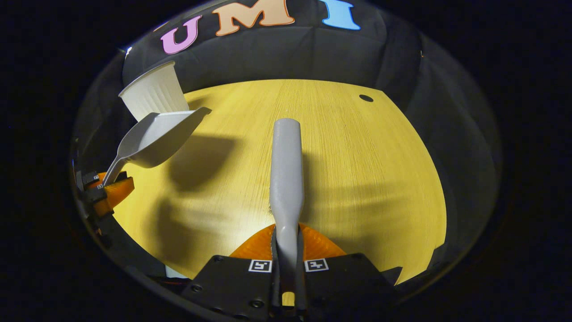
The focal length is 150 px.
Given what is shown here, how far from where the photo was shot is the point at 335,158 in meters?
0.235

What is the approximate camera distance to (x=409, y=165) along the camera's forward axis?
222 mm

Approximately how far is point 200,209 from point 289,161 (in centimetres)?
17.1

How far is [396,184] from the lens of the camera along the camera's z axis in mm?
200

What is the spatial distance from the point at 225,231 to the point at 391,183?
0.284 meters

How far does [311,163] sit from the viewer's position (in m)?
0.229

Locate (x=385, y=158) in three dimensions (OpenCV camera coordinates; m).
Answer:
(0.194, -0.012, 0.233)

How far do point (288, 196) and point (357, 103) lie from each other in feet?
1.277

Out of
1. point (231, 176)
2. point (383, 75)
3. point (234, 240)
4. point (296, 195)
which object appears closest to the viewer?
point (296, 195)

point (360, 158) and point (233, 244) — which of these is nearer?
point (233, 244)

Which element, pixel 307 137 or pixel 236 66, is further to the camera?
pixel 236 66

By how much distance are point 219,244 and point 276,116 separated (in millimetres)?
297

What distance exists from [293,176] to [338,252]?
7.7 cm

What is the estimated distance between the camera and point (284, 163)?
124mm

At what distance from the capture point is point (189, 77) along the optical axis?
0.373 meters

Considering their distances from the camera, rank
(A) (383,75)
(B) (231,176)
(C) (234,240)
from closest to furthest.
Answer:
(C) (234,240) < (B) (231,176) < (A) (383,75)

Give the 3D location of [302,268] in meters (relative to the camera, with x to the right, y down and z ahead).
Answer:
(0.009, 0.070, 0.063)

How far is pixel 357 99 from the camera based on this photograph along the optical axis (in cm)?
35.9

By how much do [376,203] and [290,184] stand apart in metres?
0.161

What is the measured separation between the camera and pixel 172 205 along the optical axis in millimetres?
184

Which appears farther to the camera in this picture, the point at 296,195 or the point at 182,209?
the point at 182,209

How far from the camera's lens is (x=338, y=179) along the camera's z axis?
8.33 inches

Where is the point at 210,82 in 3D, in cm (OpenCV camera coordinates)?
(-30.8, -37.6, 42.7)
